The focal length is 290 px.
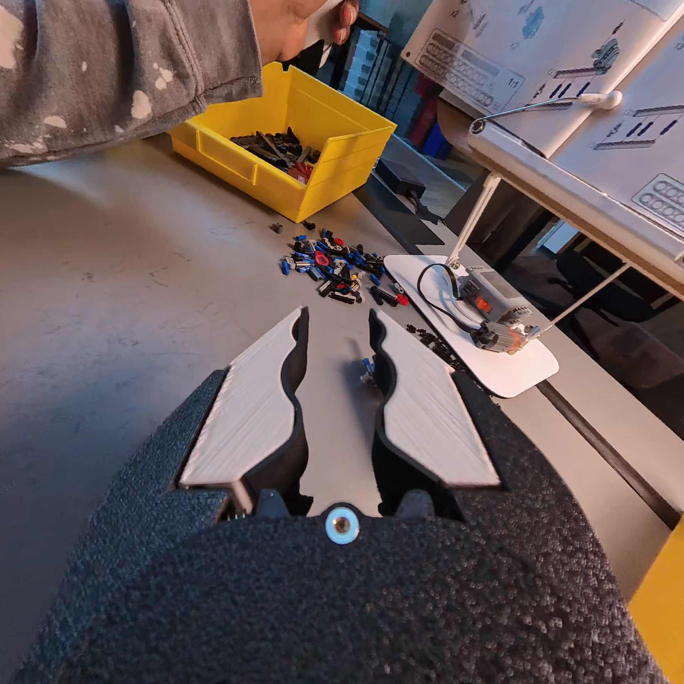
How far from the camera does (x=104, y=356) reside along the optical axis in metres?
0.175

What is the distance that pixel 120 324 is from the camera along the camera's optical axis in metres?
0.193

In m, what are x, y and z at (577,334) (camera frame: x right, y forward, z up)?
(1.441, 1.755, 0.045)

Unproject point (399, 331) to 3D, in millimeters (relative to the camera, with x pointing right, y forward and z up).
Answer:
(23, 115, 4)

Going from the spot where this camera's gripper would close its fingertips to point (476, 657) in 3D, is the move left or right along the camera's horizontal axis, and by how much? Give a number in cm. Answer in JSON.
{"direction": "right", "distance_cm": 1.8}

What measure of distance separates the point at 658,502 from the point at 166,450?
1.347 ft

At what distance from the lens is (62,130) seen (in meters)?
0.209

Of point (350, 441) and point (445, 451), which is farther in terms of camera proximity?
point (350, 441)

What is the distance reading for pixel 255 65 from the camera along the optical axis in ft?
0.768

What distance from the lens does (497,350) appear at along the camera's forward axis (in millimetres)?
322

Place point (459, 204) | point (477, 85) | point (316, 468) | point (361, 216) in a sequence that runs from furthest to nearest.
point (459, 204), point (361, 216), point (477, 85), point (316, 468)

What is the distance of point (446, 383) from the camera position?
90 mm

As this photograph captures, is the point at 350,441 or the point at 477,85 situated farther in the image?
the point at 477,85

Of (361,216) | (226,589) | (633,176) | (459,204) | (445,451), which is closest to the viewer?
(226,589)

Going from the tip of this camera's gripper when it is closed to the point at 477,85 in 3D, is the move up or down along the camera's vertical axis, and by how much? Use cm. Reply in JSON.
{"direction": "up", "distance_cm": 20.9}

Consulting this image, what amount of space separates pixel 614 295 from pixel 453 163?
165.66 inches

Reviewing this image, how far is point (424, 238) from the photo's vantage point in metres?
0.481

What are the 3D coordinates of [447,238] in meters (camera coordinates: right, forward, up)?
(0.194, 0.526, 0.190)

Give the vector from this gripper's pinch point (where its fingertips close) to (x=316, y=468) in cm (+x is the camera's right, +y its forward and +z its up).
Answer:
(-1.6, 2.5, -9.3)

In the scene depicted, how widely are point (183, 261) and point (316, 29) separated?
0.245 metres

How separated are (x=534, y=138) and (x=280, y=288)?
24.8cm

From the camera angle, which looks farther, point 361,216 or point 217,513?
point 361,216

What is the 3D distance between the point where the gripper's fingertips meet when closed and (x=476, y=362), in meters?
0.208

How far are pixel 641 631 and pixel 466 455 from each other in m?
0.217

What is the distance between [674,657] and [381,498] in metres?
0.147

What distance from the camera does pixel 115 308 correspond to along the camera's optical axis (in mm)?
199

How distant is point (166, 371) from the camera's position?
0.184 meters
